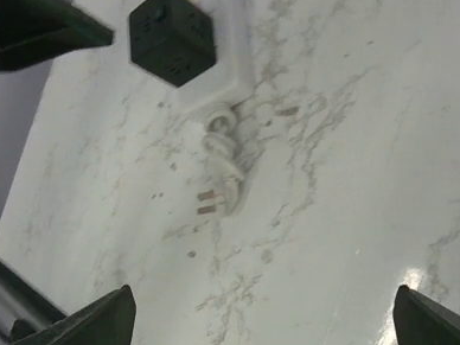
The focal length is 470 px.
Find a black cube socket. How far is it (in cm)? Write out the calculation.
Position in the image: (171, 32)
Edges: (134, 11), (208, 67)
Span in pixels = √((208 - 134)² + (67 - 11)²) = 93 px
True span ≈ 8.7 cm
Depth = focal length × true span / span in pixels = 470 × 8.7 / 93 = 44.0 cm
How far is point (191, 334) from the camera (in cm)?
45.0
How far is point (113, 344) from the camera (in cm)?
13.1
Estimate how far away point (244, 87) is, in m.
0.440
